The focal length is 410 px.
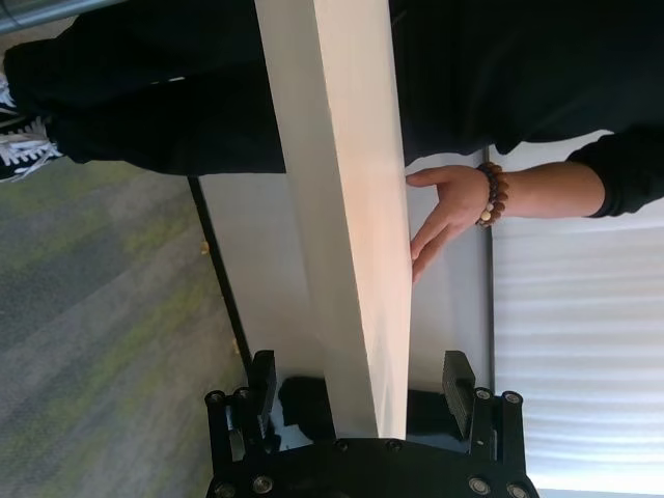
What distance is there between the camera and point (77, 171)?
2.940ft

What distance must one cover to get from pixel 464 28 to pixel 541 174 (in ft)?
0.621

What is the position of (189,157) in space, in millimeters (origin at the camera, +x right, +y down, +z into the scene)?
(-236, -157, 663)

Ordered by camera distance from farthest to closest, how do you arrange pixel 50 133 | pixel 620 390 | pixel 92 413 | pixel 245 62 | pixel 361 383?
pixel 620 390 → pixel 92 413 → pixel 50 133 → pixel 245 62 → pixel 361 383

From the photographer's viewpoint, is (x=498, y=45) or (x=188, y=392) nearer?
(x=498, y=45)

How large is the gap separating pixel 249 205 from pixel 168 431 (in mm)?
707

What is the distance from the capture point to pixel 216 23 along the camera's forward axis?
0.529 m

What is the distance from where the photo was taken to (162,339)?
113.9cm

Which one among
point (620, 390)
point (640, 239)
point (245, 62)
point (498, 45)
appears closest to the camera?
point (498, 45)

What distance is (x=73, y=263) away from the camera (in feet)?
2.870

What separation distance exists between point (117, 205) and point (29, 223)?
23.4 cm

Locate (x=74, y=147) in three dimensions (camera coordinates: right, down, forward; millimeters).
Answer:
(-465, -189, 724)

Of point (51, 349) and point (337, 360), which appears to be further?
point (51, 349)

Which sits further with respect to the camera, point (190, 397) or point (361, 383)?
point (190, 397)

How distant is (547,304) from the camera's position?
1.354 meters

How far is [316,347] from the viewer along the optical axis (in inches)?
59.27

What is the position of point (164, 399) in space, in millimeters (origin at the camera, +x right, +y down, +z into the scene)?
(-475, 409, 1135)

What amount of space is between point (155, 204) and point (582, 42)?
41.16 inches

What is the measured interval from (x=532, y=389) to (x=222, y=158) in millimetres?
1391

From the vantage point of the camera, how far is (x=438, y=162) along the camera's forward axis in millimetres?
1240

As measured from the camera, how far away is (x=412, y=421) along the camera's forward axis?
4.902ft

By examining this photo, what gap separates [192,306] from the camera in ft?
4.210

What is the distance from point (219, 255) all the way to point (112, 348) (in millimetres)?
509
